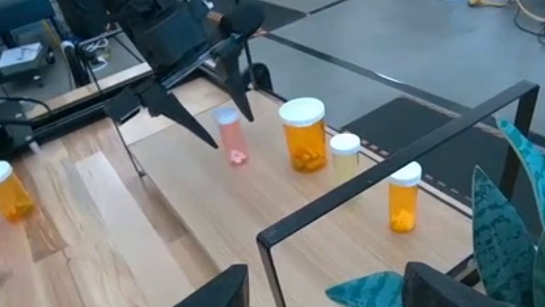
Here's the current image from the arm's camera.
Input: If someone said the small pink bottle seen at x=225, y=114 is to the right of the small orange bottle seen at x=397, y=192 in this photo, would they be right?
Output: no
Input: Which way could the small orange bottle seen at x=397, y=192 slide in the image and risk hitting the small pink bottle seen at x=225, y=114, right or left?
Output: left
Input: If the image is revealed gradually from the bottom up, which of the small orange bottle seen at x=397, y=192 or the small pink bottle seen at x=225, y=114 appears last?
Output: the small pink bottle
